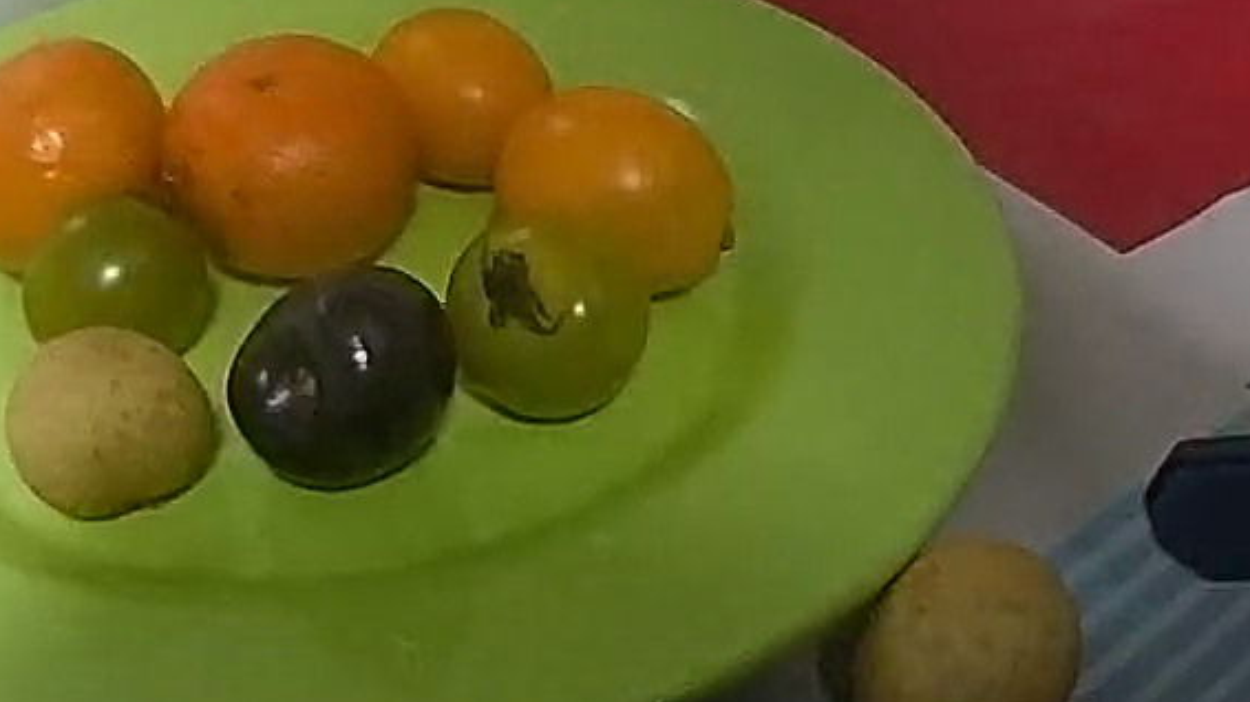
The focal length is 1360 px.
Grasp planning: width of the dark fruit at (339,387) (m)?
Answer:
About 0.031 meters, judging by the image.
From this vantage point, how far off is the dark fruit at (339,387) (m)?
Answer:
0.171 meters, roughly.
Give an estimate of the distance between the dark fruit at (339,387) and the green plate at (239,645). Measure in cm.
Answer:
That's roughly 3.6 centimeters.
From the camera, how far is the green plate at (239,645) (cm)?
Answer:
That's 15.6 centimeters.
